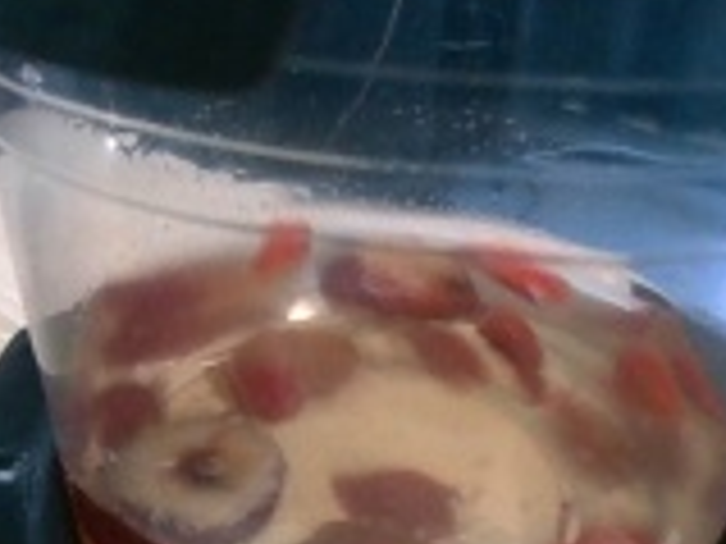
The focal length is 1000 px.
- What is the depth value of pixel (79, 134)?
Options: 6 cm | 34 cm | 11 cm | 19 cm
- 6 cm
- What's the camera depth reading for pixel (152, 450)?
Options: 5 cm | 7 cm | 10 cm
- 7 cm
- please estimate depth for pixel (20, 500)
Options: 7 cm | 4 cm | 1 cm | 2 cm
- 7 cm
